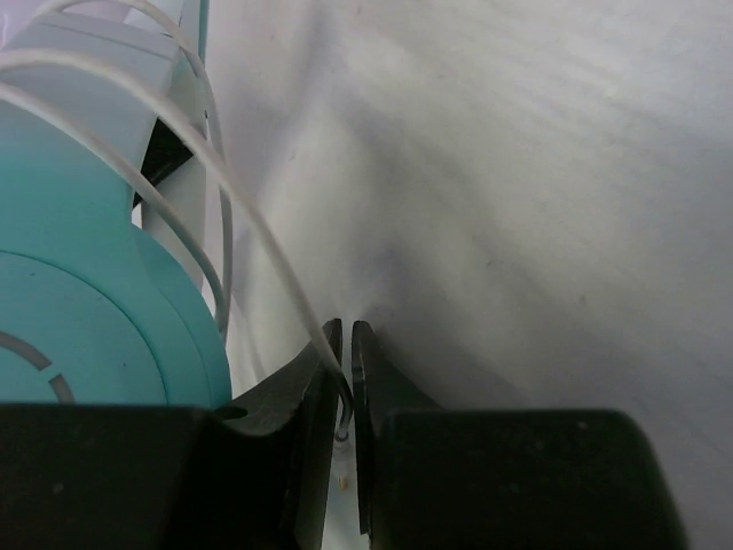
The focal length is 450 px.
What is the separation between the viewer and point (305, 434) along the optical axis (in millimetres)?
69

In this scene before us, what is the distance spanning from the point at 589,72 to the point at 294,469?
3.59 inches

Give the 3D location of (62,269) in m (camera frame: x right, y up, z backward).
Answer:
(-0.066, 0.003, -0.096)

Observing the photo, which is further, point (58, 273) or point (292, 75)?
point (292, 75)

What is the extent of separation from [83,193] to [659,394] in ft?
0.405

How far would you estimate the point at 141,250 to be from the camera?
0.103m

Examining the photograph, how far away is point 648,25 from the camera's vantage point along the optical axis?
0.080 metres

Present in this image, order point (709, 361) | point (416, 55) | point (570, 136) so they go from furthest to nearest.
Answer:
1. point (416, 55)
2. point (570, 136)
3. point (709, 361)

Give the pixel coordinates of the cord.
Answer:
(288, 276)

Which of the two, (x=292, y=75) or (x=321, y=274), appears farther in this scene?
(x=292, y=75)

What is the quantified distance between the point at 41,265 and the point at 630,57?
125 millimetres

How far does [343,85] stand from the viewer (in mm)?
167

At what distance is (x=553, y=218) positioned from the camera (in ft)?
0.313

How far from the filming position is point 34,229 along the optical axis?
9.5cm

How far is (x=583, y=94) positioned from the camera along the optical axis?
0.090 meters

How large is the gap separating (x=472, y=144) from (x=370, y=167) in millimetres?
45

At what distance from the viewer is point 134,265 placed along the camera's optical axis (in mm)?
101

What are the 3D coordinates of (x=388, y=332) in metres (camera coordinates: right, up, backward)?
(0.007, -0.016, -0.142)
